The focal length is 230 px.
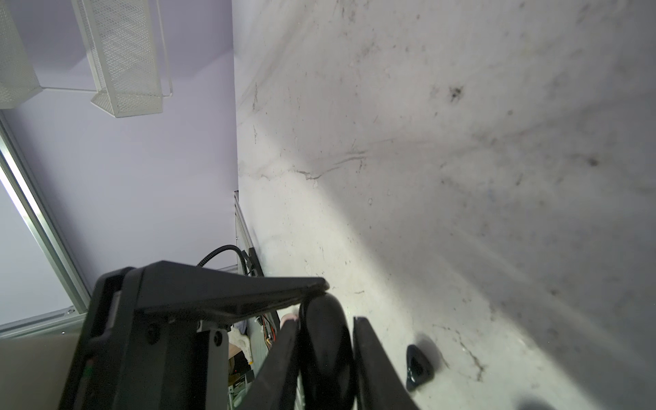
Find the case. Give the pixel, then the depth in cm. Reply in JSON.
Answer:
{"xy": [326, 354], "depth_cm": 8.3}

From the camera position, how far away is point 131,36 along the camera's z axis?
31.9 centimetres

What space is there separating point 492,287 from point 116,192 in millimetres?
704

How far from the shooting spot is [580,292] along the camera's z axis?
0.07 metres

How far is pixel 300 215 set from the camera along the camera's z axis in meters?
0.25

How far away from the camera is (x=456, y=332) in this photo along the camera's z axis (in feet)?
0.35

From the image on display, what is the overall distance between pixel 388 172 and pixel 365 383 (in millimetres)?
96

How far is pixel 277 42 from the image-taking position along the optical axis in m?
0.25

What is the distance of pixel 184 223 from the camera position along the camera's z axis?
64.2 centimetres

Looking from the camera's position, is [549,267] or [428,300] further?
[428,300]

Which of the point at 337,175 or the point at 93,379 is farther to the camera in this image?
the point at 337,175

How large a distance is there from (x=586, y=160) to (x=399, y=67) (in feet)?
0.27

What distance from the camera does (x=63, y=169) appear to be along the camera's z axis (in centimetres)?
46.6

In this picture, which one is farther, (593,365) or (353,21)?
(353,21)

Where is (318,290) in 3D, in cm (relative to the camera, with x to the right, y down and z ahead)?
(-0.2, 4.0, 10.9)

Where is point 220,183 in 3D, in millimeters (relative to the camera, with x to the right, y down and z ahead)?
(-284, -44, 633)

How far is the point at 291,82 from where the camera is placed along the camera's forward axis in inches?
9.25

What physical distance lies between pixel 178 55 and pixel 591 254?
24.08 inches
